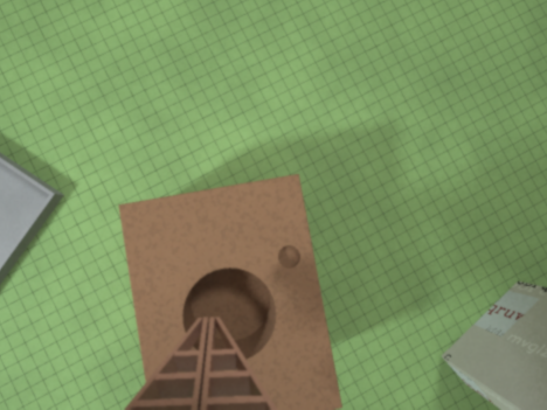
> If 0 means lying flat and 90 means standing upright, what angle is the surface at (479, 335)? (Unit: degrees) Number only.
90
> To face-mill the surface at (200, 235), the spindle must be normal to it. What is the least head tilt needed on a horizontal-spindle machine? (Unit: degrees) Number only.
90
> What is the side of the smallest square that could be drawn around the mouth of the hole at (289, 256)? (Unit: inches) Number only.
0.4
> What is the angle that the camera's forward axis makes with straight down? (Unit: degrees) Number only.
7
